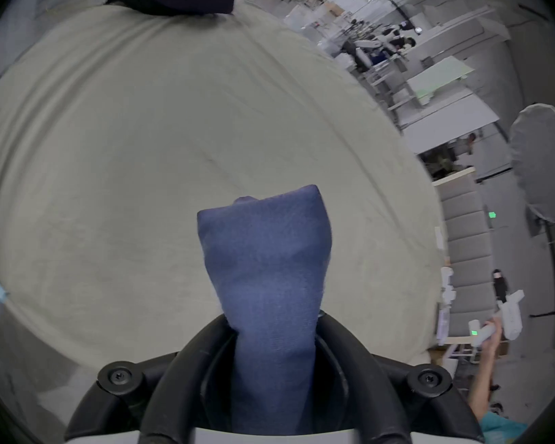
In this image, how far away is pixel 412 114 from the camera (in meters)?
2.811

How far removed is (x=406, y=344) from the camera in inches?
17.32

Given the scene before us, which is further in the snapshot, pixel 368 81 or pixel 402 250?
pixel 368 81

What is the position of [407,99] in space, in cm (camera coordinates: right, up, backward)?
(278.4, 258.7, -295.5)

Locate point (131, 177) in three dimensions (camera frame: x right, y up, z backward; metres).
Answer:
(-0.161, 0.048, -0.170)

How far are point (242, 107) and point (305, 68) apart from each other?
0.371 m

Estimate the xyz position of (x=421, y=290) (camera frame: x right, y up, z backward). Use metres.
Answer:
(0.546, -0.263, -0.578)

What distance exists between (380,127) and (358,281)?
0.709m

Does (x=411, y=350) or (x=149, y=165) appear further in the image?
(x=411, y=350)

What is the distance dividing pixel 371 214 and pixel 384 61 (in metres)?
4.881

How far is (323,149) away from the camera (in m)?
0.382

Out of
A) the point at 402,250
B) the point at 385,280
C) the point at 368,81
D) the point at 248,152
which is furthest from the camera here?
the point at 368,81

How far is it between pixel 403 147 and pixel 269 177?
3.221ft

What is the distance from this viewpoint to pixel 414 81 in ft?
8.789

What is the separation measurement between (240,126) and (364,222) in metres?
0.320

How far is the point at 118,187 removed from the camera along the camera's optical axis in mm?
160

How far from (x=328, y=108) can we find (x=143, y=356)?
0.619 metres

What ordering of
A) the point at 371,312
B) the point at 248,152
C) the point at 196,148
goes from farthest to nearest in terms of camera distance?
the point at 371,312 → the point at 248,152 → the point at 196,148

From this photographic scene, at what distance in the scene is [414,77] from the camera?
2702mm

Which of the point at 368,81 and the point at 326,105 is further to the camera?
the point at 368,81

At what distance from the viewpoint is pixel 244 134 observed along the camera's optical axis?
0.273m

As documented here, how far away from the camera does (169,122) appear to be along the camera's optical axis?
0.208 meters

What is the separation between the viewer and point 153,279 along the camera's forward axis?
16.3 cm
